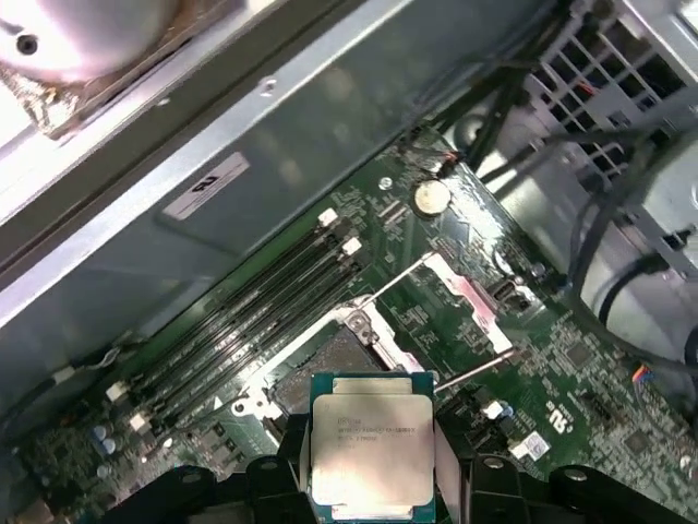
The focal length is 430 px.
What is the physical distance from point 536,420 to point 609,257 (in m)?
0.109

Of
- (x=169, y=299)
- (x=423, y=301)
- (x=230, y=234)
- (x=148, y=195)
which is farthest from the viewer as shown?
(x=423, y=301)

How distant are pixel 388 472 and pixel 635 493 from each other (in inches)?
3.06

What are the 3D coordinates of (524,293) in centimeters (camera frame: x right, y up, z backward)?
(10.2, -1.5, -24.8)

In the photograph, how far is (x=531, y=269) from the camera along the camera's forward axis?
24.9 cm

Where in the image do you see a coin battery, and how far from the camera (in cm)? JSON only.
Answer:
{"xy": [433, 195], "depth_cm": 24.6}

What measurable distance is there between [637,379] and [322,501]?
180 millimetres

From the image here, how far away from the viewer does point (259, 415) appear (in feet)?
0.790

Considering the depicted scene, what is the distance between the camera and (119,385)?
22.9 centimetres

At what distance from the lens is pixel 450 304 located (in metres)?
0.248

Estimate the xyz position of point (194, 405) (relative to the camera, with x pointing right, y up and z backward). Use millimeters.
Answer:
(-86, -79, -244)

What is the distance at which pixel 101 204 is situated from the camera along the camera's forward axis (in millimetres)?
102

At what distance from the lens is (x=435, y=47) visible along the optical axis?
6.91 inches

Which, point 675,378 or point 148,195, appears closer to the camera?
point 148,195

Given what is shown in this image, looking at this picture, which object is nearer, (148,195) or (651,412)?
(148,195)

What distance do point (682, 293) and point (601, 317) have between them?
57mm

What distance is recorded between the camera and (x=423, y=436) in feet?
0.505

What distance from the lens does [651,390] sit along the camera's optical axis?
9.60 inches
